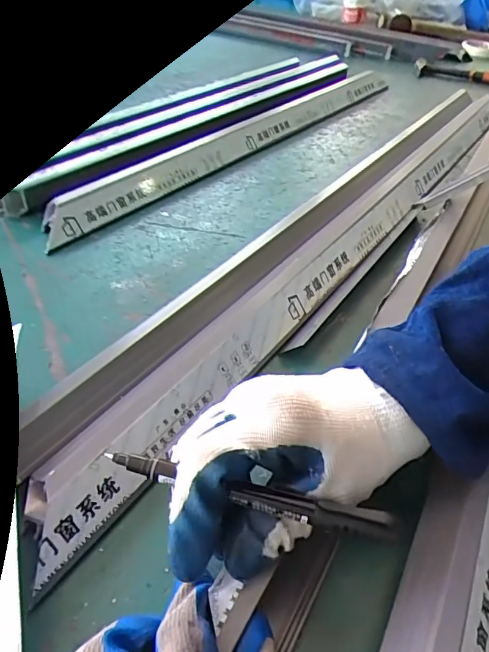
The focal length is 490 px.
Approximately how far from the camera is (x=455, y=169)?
26.53 inches

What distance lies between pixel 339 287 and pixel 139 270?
0.589 ft

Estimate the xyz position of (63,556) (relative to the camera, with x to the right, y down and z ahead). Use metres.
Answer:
(-0.090, 0.114, 0.242)

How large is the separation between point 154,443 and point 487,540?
187 mm

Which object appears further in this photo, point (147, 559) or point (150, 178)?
point (150, 178)

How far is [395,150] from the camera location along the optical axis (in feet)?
2.076

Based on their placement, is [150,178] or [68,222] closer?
[68,222]

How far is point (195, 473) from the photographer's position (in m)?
0.196

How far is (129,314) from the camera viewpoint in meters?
0.393

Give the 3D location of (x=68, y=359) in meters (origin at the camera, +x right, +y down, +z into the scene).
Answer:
(-0.126, 0.024, 0.348)

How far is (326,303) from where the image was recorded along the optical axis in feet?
1.342

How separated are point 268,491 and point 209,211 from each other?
36.4cm

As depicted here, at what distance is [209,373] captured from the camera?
322mm

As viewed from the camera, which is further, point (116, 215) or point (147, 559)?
point (116, 215)

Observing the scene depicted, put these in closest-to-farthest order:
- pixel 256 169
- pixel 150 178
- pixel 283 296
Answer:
pixel 283 296
pixel 150 178
pixel 256 169

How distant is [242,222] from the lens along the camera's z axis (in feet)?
1.672

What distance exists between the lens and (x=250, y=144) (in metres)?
0.623

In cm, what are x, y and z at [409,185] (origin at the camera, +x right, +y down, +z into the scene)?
(19.3, -16.5, 57.1)

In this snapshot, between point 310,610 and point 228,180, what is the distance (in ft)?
1.507

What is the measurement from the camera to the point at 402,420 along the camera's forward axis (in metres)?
0.229

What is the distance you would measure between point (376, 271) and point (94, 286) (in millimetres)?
250

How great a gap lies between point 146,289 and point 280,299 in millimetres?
118

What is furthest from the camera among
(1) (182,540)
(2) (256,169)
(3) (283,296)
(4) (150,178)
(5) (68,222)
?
(2) (256,169)
